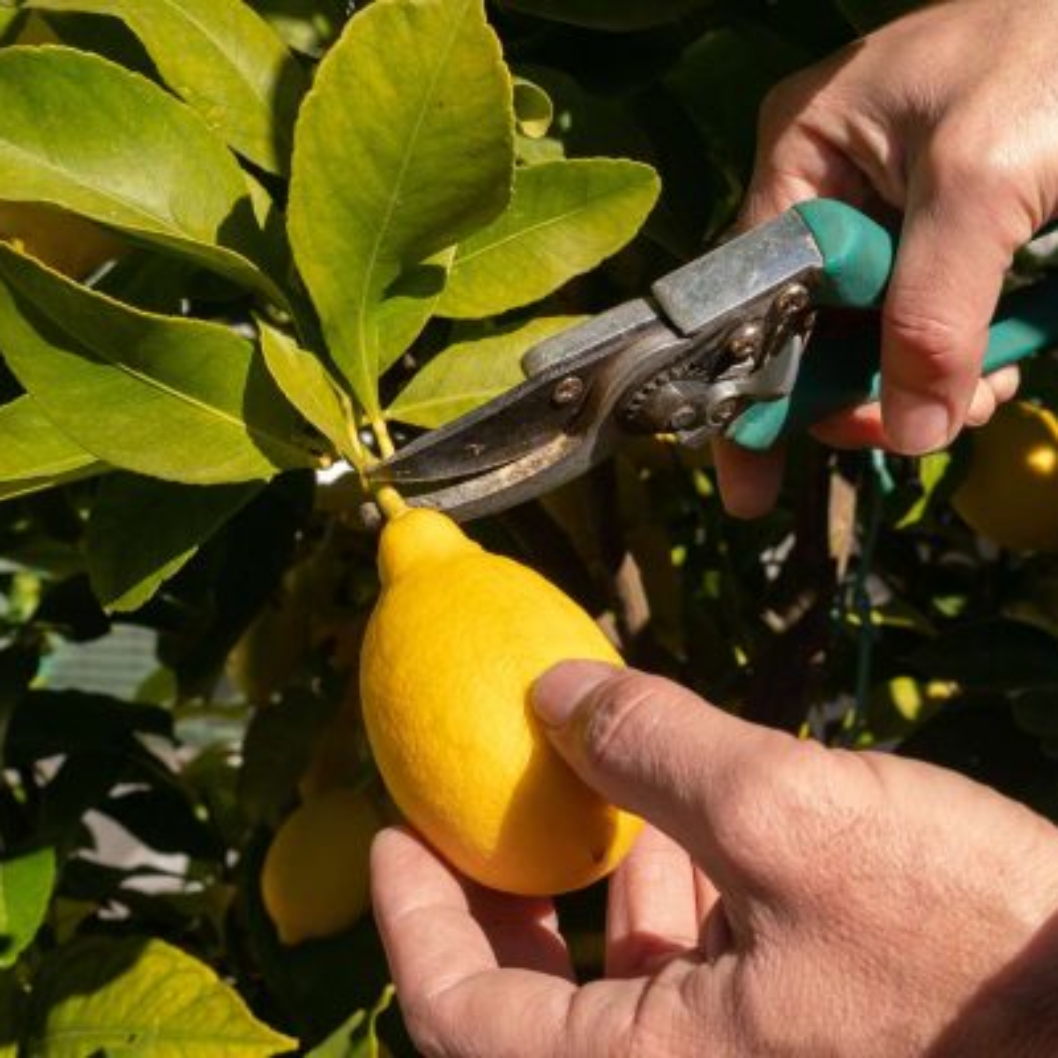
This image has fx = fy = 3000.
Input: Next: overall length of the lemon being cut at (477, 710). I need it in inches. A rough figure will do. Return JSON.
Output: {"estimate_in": 4}
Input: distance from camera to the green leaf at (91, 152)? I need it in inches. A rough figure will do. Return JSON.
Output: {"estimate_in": 26}
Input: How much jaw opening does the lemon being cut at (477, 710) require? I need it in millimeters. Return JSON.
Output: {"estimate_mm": 59}
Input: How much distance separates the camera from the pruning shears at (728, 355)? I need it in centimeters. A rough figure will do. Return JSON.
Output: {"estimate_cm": 74}
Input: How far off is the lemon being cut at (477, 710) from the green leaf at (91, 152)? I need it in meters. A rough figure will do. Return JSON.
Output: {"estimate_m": 0.15}
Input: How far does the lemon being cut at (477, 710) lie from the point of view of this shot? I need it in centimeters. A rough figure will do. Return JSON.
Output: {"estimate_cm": 67}
